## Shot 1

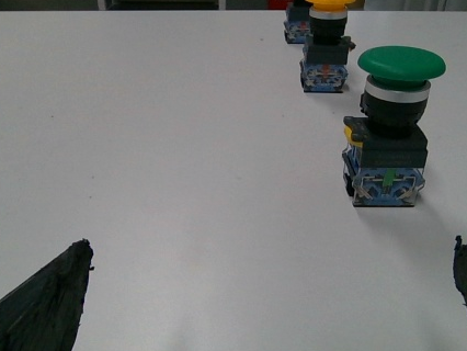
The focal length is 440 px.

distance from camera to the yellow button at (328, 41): 33.6 cm
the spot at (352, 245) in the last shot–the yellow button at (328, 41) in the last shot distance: 18.5 cm
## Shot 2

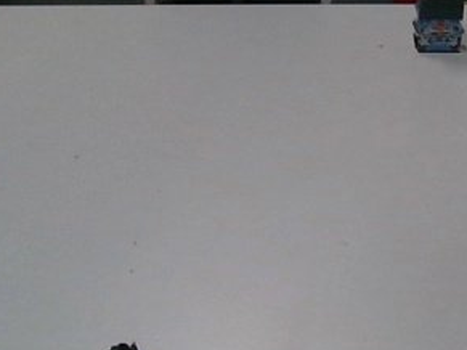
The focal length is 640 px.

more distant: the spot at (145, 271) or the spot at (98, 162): the spot at (98, 162)
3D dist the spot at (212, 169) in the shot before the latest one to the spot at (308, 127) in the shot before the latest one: 8.8 cm
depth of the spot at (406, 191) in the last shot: 29.4 cm
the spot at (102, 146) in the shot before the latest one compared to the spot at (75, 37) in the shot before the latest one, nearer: the spot at (102, 146) in the shot before the latest one
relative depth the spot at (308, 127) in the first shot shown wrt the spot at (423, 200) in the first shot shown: 7.2 cm
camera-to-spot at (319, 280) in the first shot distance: 19.6 cm
